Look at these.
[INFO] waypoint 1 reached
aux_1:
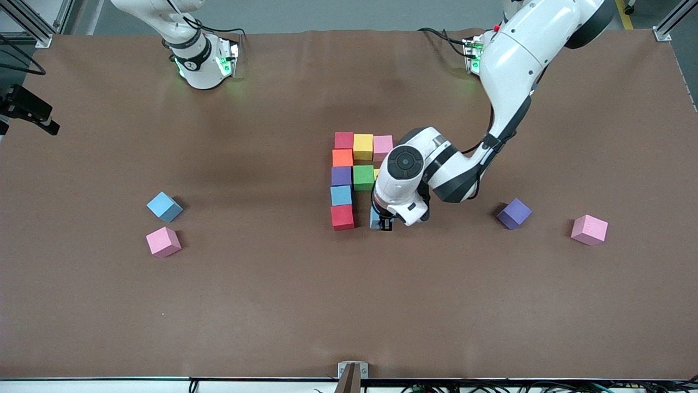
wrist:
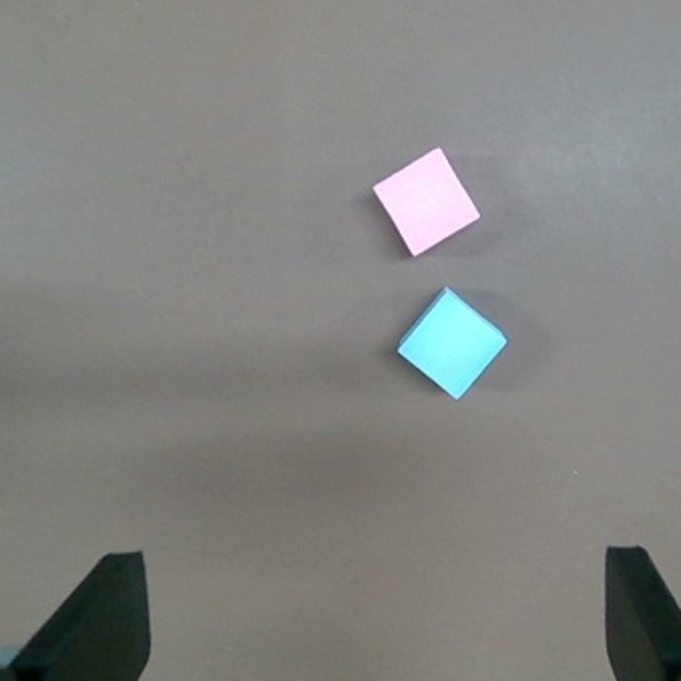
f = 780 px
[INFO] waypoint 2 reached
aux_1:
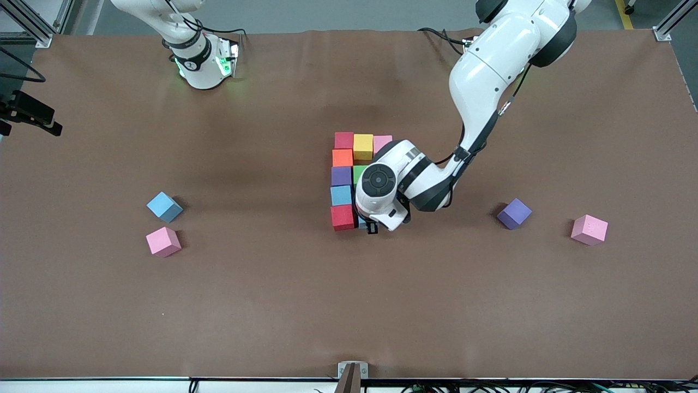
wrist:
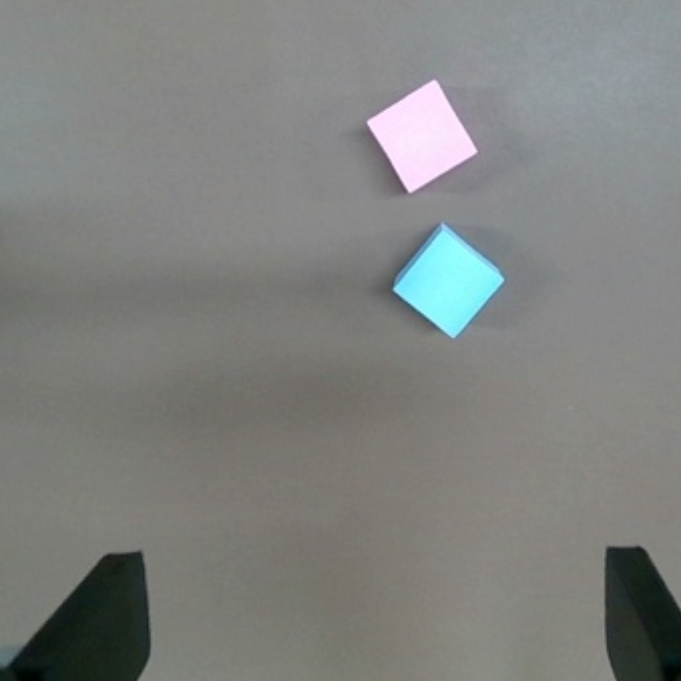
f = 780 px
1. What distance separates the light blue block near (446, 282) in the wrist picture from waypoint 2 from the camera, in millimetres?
Maybe 586 millimetres.
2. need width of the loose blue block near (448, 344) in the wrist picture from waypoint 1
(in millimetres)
63 millimetres or so.
